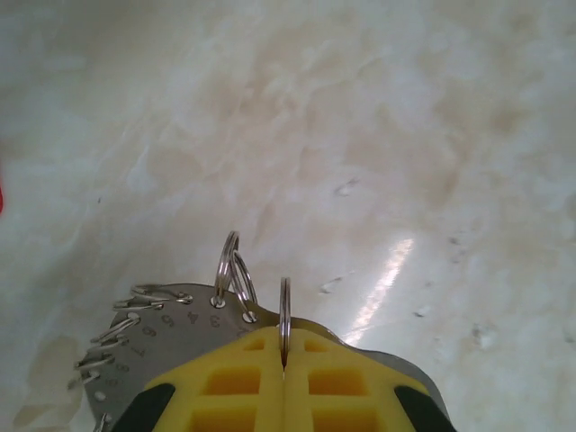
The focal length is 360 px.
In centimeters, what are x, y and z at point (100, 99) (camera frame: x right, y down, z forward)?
(-8.6, -5.7, 16.7)

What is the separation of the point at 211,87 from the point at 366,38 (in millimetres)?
95

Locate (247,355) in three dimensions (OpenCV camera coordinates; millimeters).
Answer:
(-7, 29, 76)

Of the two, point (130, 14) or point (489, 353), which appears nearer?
point (130, 14)

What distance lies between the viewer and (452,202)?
0.203 metres

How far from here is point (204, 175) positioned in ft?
0.569

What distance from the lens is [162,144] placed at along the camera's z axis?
0.560ft

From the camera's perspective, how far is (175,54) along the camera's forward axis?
0.177m

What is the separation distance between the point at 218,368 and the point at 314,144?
13.9 cm

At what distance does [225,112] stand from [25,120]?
9.0cm

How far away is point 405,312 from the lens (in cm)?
18.9

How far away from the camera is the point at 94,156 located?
163 millimetres

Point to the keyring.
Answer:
(171, 331)

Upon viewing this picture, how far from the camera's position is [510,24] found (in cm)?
22.7

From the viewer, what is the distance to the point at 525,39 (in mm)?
229

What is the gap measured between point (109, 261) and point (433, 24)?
22.6 cm

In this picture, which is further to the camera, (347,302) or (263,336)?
(347,302)

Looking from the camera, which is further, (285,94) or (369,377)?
(285,94)
